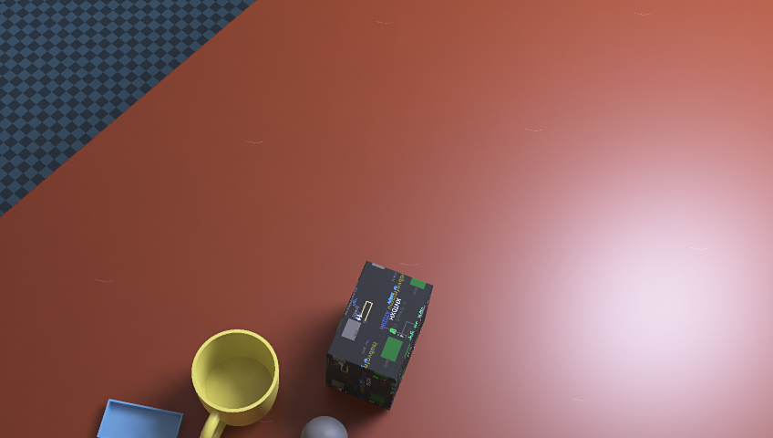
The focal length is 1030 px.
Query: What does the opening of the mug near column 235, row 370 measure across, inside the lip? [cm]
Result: approx. 7 cm
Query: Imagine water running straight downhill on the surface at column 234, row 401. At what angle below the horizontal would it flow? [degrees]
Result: approx. 0°
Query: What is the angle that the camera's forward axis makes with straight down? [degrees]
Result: approx. 27°
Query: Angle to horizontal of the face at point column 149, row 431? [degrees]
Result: approx. 0°
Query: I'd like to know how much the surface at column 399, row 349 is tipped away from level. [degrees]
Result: approx. 0°
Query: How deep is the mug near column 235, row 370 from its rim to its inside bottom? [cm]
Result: approx. 6 cm
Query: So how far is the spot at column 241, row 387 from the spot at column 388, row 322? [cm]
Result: approx. 16 cm
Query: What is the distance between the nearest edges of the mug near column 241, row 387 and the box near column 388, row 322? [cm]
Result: approx. 4 cm
